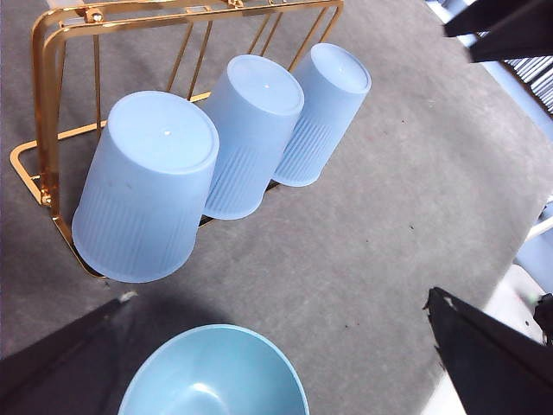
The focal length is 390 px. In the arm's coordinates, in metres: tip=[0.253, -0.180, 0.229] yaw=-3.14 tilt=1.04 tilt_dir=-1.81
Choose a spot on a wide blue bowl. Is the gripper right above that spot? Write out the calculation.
Wide blue bowl: at (218, 369)
Going straight down, the gripper lands at: (174, 409)
Gap right in the image: about 0.025 m
Gap up in the image: about 0.025 m
Image right, in the arm's axes = (cos(yaw), sin(yaw)) = (cos(-3.14), sin(-3.14)) = (-1.000, -0.002)
Image up, in the arm's axes = (-sin(yaw), cos(yaw)) = (0.002, -1.000)
Move = gap right * image right + gap up * image up = 0.025 * (-1.000, -0.002) + 0.025 * (0.002, -1.000) = (-0.025, -0.025) m
Target = tip + move = (0.253, -0.180) + (-0.025, -0.025) = (0.228, -0.205) m
Length of the move = sqrt((-0.025)^2 + (-0.025)^2) = 0.035 m
Lined up (within 0.02 m)? 0.035 >= 0.02, so no
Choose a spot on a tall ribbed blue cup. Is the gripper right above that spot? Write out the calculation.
Tall ribbed blue cup: at (136, 216)
Going straight down, the gripper lands at: (174, 409)
Gap right in the image: about -0.052 m
Gap up in the image: about 0.074 m
Image right, in the arm's axes = (cos(yaw), sin(yaw)) = (cos(-3.14), sin(-3.14)) = (-1.000, -0.002)
Image up, in the arm's axes = (-sin(yaw), cos(yaw)) = (0.002, -1.000)
Move = gap right * image right + gap up * image up = -0.052 * (-1.000, -0.002) + 0.074 * (0.002, -1.000) = (0.052, -0.074) m
Target = tip + move = (0.253, -0.180) + (0.052, -0.074) = (0.305, -0.254) m
Length of the move = sqrt(0.052^2 + (-0.074)^2) = 0.090 m
Lined up (within 0.02 m)? 0.090 >= 0.02, so no
